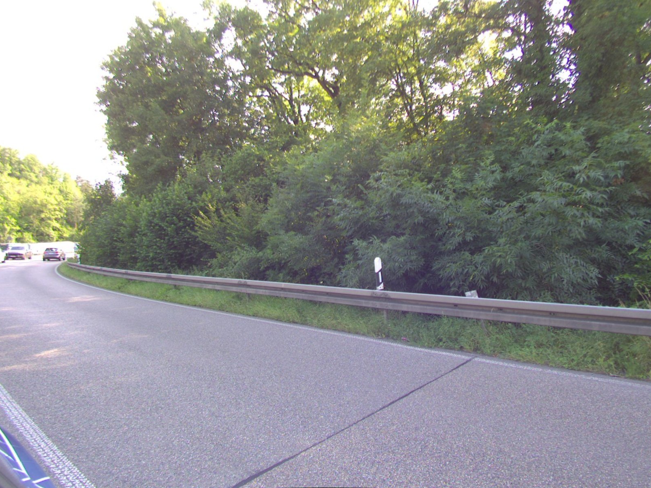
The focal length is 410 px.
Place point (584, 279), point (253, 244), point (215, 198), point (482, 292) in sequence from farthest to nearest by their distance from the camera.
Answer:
1. point (215, 198)
2. point (253, 244)
3. point (482, 292)
4. point (584, 279)

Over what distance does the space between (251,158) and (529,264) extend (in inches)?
770

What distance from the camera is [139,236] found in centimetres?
1826

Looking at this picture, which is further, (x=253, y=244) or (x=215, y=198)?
(x=215, y=198)

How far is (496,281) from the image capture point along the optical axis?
668 cm

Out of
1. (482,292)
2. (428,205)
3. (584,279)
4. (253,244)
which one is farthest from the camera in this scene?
(253,244)

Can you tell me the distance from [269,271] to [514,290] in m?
8.62

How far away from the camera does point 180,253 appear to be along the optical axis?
17211 millimetres

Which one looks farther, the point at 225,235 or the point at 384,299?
the point at 225,235

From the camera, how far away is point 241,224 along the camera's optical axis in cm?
1512

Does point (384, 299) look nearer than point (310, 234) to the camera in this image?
Yes

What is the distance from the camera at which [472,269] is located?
668 centimetres

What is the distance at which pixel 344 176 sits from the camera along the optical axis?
1071 centimetres

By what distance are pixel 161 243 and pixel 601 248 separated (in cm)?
1584

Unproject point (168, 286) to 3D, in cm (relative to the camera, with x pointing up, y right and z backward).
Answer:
(-131, -500, -1301)

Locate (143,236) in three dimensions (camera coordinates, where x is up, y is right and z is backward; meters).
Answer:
(0.36, -9.04, -20.27)

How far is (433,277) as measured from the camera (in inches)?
295

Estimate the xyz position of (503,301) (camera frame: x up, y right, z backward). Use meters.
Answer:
(-0.92, 2.95, -6.69)

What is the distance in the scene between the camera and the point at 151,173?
2497 centimetres

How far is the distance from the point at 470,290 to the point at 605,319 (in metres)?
2.08

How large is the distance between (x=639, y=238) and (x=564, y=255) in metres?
2.44

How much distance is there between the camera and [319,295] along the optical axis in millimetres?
8081

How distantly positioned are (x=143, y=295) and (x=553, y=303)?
1192 cm
